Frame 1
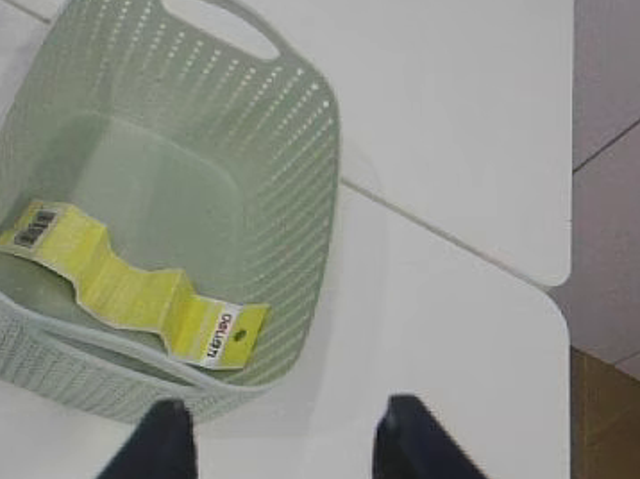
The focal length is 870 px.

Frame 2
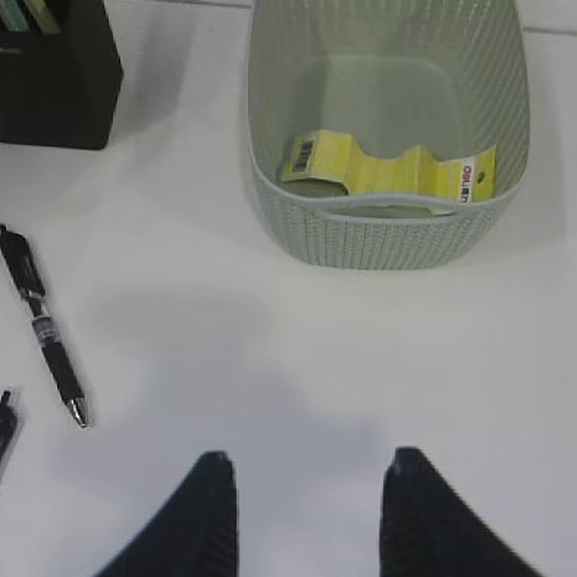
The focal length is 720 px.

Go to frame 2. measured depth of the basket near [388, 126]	50 centimeters.
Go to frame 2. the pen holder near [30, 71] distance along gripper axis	35 centimeters.
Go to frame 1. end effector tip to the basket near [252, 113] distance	39 centimeters.
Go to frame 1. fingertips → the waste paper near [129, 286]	34 centimeters.
